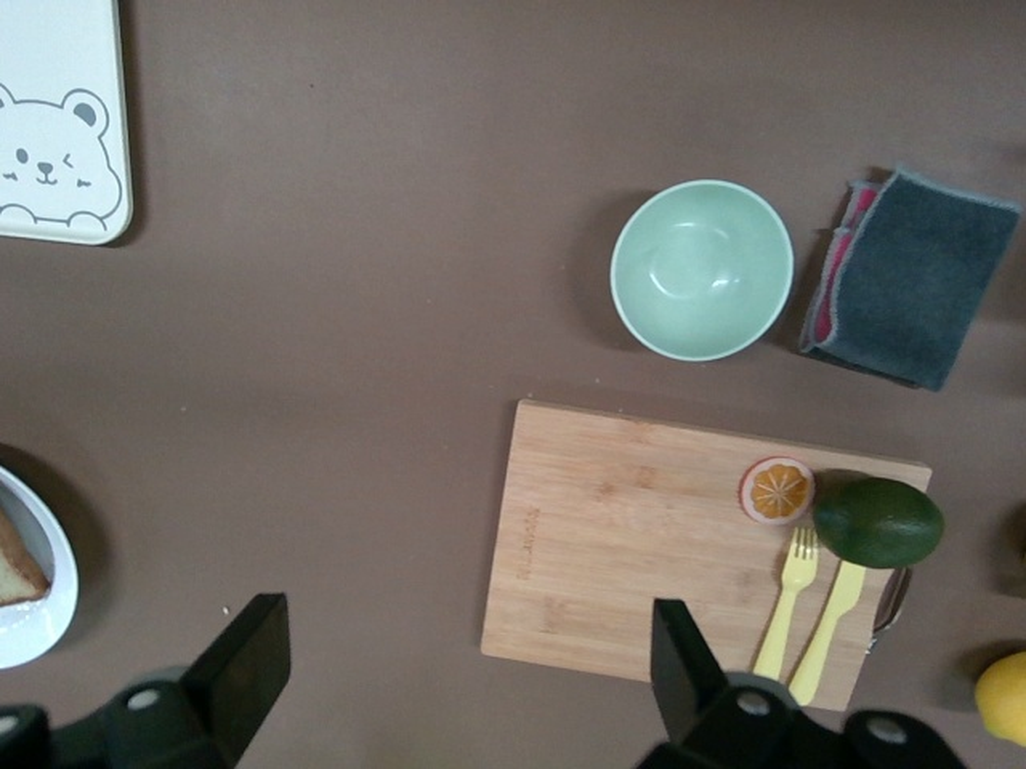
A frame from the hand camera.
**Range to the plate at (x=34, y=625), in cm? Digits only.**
56.7

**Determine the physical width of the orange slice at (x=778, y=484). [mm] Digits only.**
57

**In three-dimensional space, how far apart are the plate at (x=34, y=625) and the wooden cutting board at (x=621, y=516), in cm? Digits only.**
54.5

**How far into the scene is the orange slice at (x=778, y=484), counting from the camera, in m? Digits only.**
0.487

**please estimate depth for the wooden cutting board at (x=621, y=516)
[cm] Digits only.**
50.8

